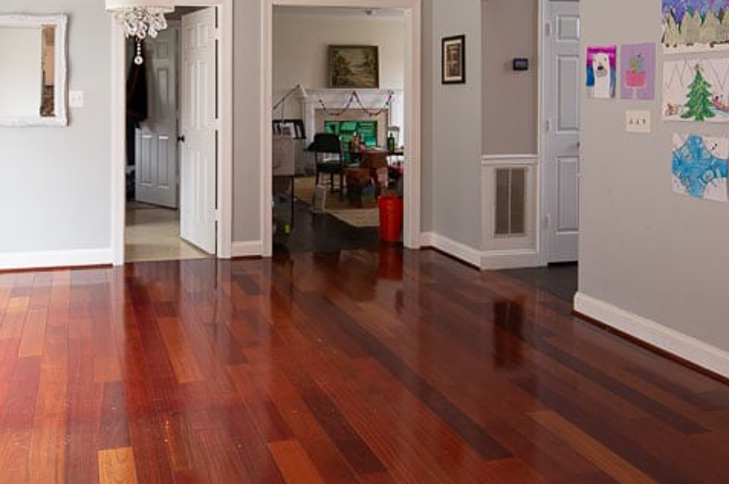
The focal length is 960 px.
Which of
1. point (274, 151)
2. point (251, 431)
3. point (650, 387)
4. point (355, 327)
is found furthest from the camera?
point (274, 151)

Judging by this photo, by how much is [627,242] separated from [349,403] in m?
2.10

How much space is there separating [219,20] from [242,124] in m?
0.81

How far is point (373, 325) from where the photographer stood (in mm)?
5426

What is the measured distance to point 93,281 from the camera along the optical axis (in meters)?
6.70

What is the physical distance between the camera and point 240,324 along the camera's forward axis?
5.41 meters

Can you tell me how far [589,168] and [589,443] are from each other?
2.44 metres

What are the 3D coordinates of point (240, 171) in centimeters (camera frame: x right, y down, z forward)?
(-98, -56, 763)

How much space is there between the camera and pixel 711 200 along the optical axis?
15.1 feet

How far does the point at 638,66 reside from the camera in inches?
203

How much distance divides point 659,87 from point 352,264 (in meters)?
3.06

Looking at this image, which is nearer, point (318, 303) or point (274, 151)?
point (318, 303)

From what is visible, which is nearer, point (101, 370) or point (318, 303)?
point (101, 370)

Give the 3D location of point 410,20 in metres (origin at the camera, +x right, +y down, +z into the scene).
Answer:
(0.37, -1.80, 7.90)

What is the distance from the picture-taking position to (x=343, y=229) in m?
9.40

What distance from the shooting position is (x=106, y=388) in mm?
4205

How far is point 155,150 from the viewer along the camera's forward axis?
440 inches

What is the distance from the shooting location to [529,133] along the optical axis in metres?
7.30

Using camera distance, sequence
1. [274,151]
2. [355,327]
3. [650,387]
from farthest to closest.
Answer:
1. [274,151]
2. [355,327]
3. [650,387]

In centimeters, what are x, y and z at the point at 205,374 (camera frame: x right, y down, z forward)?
(-74, 62, 442)

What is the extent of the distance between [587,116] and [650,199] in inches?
30.8

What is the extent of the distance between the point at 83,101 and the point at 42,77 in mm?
336

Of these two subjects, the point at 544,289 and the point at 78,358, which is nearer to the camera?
the point at 78,358
